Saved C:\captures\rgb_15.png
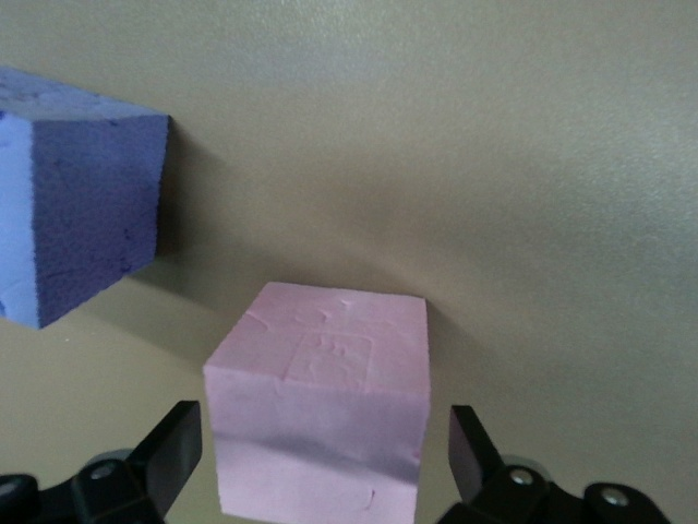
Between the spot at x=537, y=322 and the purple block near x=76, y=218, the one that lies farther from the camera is the spot at x=537, y=322.
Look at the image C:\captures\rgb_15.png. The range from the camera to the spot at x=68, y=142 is 11.1 cm.
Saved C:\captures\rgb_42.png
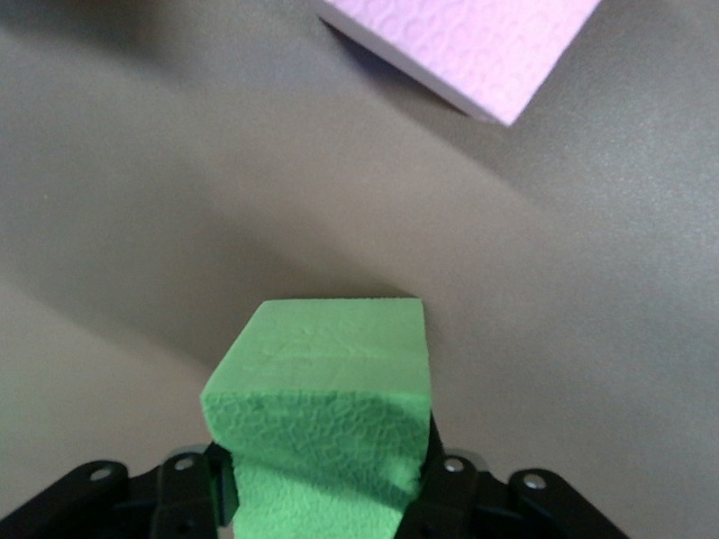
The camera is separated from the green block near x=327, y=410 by 10.8 cm.
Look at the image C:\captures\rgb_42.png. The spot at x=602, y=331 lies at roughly 15.6 cm from the camera.
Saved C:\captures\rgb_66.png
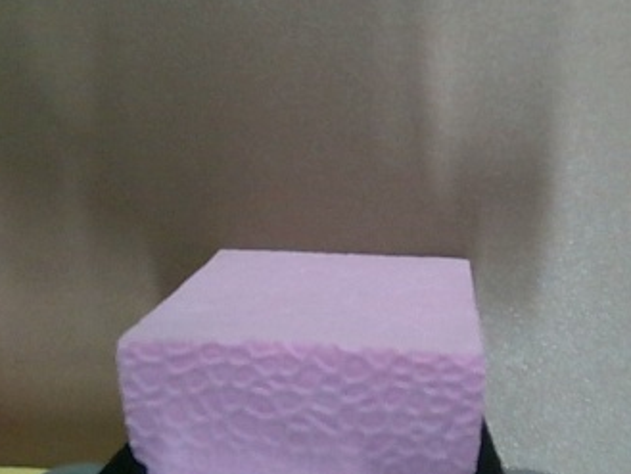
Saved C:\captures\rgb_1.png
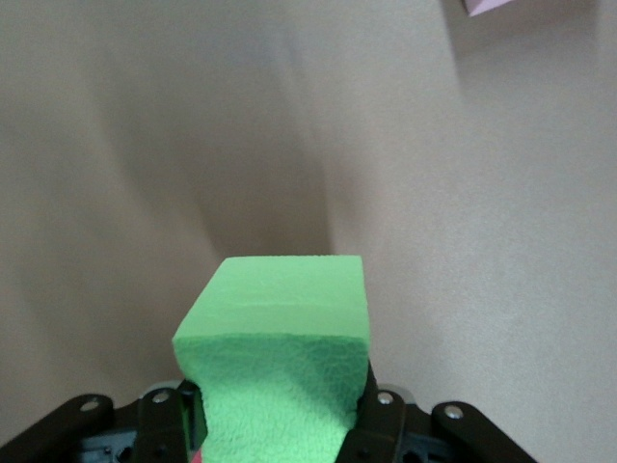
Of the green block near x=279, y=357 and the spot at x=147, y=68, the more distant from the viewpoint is the spot at x=147, y=68.
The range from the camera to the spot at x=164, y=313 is 25.2 cm.
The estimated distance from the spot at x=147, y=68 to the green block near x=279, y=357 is 18.3 cm.
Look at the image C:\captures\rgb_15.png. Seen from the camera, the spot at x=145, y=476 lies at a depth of 11.4 cm.
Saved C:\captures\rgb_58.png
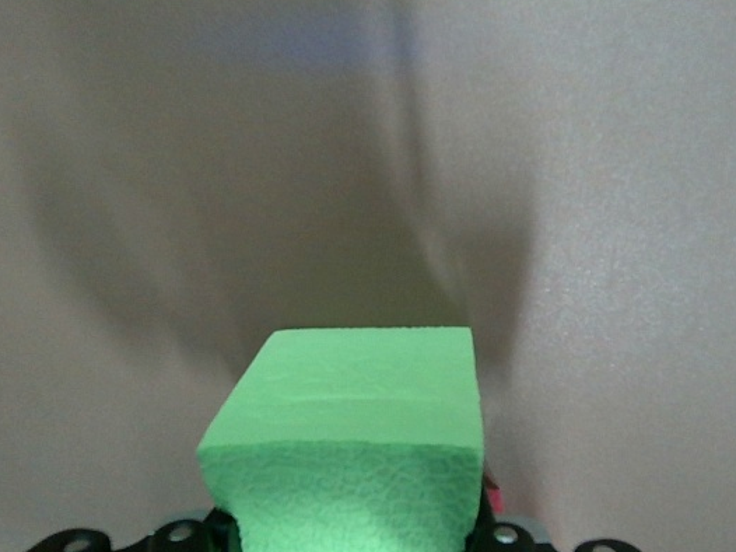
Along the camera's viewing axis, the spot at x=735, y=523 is 16.6 cm out.
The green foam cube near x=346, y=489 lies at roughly 10.9 cm from the camera.
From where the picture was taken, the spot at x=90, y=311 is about 17.6 cm away.
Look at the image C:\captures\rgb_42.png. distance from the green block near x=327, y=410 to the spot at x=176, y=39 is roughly 12.5 cm
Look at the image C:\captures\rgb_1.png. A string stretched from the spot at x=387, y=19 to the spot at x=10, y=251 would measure 28.3 cm.
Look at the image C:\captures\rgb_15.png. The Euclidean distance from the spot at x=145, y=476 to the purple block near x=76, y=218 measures 7.5 cm.
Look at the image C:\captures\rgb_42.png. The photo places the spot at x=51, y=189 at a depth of 16.6 cm.
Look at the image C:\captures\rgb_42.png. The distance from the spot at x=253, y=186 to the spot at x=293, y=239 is 2.3 cm.
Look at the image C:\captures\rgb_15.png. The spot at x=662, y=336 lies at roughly 15.6 cm from the camera.
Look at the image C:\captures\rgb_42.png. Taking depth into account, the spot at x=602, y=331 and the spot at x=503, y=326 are 3.5 cm apart.
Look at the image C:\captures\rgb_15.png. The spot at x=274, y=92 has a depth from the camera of 14.2 cm.
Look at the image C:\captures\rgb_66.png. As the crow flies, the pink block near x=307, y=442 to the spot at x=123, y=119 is 9.1 cm.
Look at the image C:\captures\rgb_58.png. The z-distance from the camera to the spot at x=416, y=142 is 14.3 cm.
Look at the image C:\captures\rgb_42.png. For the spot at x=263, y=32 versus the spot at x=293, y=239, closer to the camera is the spot at x=263, y=32.
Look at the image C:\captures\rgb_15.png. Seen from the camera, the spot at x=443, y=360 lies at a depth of 17.3 cm.
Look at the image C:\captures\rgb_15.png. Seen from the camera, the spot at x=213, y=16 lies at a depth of 13.6 cm.
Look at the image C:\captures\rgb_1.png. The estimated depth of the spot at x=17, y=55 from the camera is 21.8 cm.
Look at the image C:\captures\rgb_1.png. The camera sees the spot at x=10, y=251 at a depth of 25.8 cm.
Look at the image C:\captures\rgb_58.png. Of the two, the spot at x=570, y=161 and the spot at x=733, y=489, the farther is the spot at x=733, y=489.
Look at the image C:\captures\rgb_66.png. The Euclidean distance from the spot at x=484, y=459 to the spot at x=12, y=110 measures 13.0 cm.
